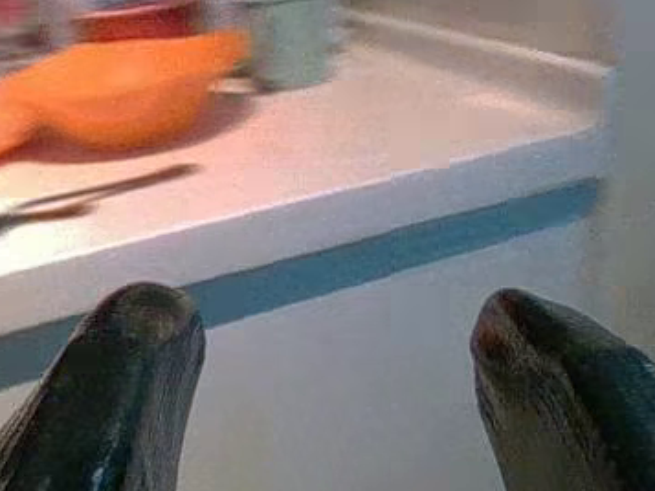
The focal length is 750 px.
- Which is closer: pixel 147,380, pixel 305,103? Answer in a sentence.
- Pixel 147,380 is closer.
- Does pixel 59,231 lie farther from the camera than pixel 4,185? (yes/no)
- No
- How far from the camera would you say pixel 307,290 is? Tell me briefly.
- Estimated at 46.7 cm.
- When you look at this photo, can you tell me which of the two, pixel 613,455 or pixel 626,299, is positioned farther away from the camera that took it? Answer in a sentence.
- It would be pixel 626,299.
- I'd like to know the distance between pixel 305,103 and pixel 4,185. Tell me briefly.
- Roughly 24.6 cm in a straight line.
- Tell me the distance between pixel 613,455 and pixel 147,380. Tell me briefly.
- Around 4.3 cm, point to point.
